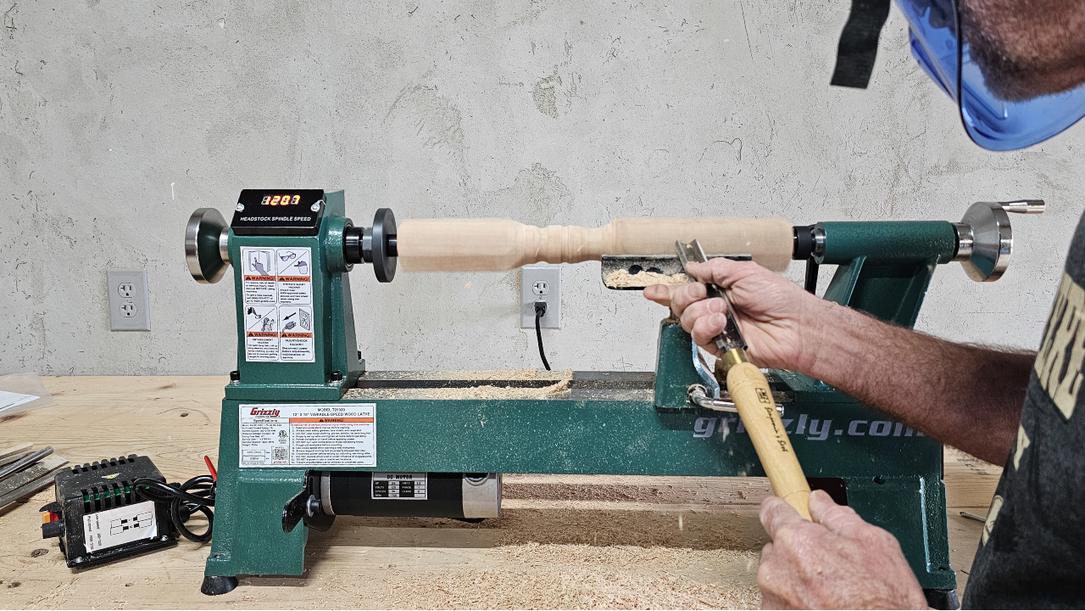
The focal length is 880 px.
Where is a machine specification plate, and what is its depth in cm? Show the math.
Position in the image: (308, 435)
Edge pixels: (241, 435), (375, 435)
Size in the image = 375 - 241 = 134 px
True size ≈ 14.1 cm
Distance = focal length * true size / size in the image = 880 * 14.1 / 134 = 92.6 cm
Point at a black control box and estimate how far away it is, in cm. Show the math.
Position in the image: (107, 512)
Edge pixels: (42, 518), (169, 506)
Size in the image = sqrt((169 - 42)^2 + (518 - 506)^2) = 128 px
True size ≈ 13.7 cm
Distance = focal length * true size / size in the image = 880 * 13.7 / 128 = 94.2 cm
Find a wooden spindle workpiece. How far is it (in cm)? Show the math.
Position in the image: (581, 243)
Edge pixels: (396, 246), (790, 236)
Size in the image = sqrt((790 - 396)^2 + (246 - 236)^2) = 394 px
True size ≈ 39.8 cm
Distance = focal length * true size / size in the image = 880 * 39.8 / 394 = 88.9 cm
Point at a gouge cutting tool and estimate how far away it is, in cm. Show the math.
Position in the image: (755, 401)
Edge pixels: (690, 243), (807, 518)
Size in the image = sqrt((807 - 690)^2 + (518 - 243)^2) = 299 px
True size ≈ 24.5 cm
Distance = focal length * true size / size in the image = 880 * 24.5 / 299 = 72.1 cm
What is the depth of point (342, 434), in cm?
91.9
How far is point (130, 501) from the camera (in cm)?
95.6
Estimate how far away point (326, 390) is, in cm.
91.7
